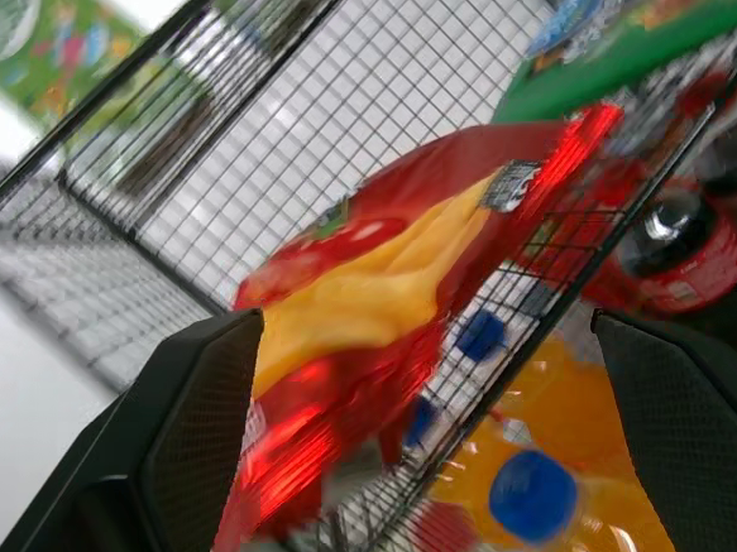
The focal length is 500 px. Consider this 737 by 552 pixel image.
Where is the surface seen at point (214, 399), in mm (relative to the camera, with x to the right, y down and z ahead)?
(-24, 19, 78)

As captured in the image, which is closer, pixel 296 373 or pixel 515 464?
pixel 296 373

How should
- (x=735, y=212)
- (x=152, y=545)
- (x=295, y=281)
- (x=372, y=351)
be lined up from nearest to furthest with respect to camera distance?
(x=152, y=545), (x=372, y=351), (x=295, y=281), (x=735, y=212)

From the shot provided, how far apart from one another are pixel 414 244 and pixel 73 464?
0.09m

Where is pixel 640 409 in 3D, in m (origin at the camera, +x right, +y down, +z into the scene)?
(0.049, 0.024, 0.088)

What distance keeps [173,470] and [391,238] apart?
0.09 metres

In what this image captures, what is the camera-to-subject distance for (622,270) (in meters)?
0.29

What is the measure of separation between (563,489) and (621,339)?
0.339 ft

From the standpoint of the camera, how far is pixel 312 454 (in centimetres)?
11.9

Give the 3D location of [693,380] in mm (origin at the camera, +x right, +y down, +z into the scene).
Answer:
(48, 15, 71)

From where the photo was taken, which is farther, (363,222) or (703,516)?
(363,222)

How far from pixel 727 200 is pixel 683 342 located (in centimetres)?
25.1

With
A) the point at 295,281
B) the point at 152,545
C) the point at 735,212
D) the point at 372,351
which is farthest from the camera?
the point at 735,212

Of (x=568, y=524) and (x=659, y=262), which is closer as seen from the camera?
(x=568, y=524)

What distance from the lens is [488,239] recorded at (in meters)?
0.12

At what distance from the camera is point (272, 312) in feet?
0.49

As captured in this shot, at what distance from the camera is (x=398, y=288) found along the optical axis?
0.413ft

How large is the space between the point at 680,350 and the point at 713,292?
0.24 m

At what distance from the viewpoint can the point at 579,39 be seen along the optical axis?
24.8cm

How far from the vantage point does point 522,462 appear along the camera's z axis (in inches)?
7.18

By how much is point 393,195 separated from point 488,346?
0.16 meters

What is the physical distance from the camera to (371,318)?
0.406 ft

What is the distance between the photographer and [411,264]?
0.422ft
